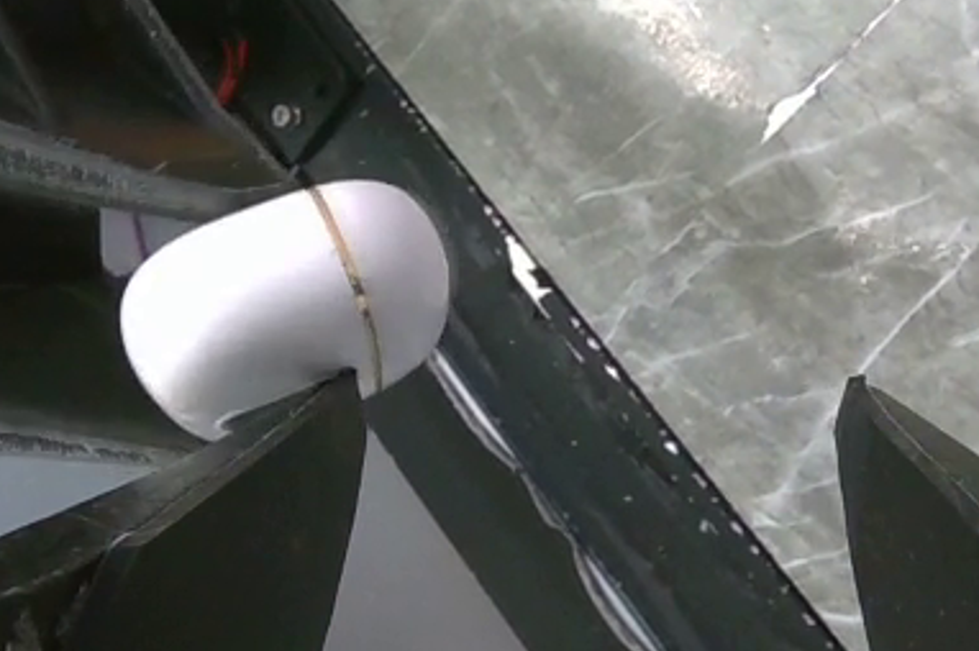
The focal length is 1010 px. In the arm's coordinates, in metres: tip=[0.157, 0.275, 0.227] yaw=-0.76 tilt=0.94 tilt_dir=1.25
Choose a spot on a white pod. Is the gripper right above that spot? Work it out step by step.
White pod: pixel (244, 313)
Spot straight below the gripper: (948, 304)
Offset right in the image ≈ -0.029 m
Offset up in the image ≈ 0.016 m
Image right, in the arm's axes = (cos(yaw), sin(yaw)) = (cos(-0.76), sin(-0.76)) = (0.725, -0.689)
Image up, in the arm's axes = (-sin(yaw), cos(yaw)) = (0.689, 0.725)
Move = offset right · image right + offset up · image up = -0.029 · (0.725, -0.689) + 0.016 · (0.689, 0.725) = (-0.010, 0.032) m
New position = tip + move = (0.157, 0.275) + (-0.010, 0.032) = (0.147, 0.307) m
Length of the move = √((-0.010)² + 0.032²) = 0.034 m
Lined up (within 0.02 m)? 0.034 ≥ 0.02, so no
